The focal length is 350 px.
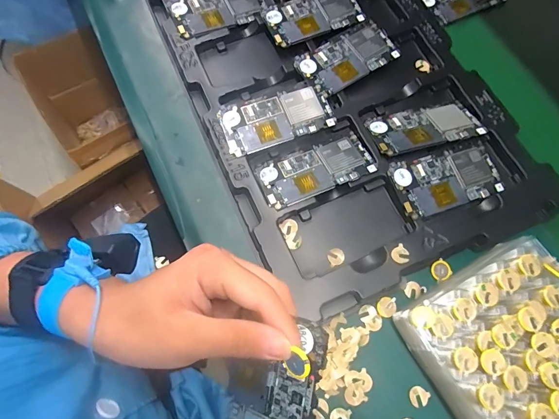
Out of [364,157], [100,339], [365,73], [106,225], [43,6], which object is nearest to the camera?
[100,339]

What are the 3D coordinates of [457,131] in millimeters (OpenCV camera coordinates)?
(202, -88, 401)

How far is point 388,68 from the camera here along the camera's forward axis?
17.31 inches

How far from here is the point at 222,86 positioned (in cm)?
42.7

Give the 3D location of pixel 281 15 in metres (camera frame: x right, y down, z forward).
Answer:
(0.003, -0.252, 0.459)

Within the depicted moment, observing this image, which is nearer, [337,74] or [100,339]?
[100,339]

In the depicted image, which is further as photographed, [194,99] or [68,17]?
[68,17]

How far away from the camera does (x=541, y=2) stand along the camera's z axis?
1009 mm

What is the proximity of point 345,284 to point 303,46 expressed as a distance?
297 millimetres

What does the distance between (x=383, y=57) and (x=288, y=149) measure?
174mm

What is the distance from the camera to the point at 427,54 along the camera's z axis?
45.8cm

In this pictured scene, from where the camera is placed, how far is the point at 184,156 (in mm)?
413

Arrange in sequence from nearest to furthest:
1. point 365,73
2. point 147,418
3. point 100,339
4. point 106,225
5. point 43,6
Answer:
point 100,339, point 147,418, point 365,73, point 106,225, point 43,6

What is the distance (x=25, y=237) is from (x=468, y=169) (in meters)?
0.451

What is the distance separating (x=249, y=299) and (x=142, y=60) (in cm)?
39.5

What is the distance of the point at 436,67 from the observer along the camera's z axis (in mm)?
456

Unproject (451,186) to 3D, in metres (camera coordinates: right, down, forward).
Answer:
(0.189, -0.025, 0.388)

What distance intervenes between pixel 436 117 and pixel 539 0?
3.196 ft

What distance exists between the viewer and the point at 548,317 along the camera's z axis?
0.308 m

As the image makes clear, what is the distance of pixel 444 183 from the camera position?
0.388 m

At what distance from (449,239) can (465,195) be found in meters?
0.058

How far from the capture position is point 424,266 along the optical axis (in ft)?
1.221
